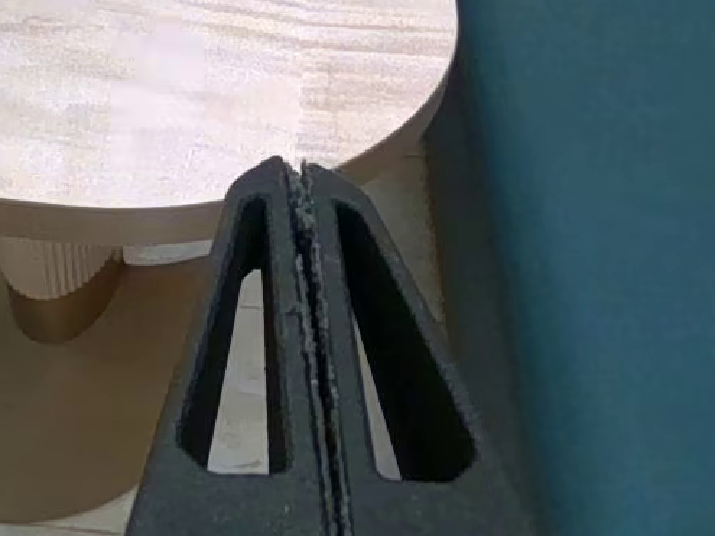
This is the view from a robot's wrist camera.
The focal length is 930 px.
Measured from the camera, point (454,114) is 950mm away.
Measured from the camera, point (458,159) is 934mm away.
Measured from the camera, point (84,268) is 1038mm away.
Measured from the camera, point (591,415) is 650mm away.
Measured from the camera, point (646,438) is 638mm away.
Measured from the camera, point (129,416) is 1030mm away.
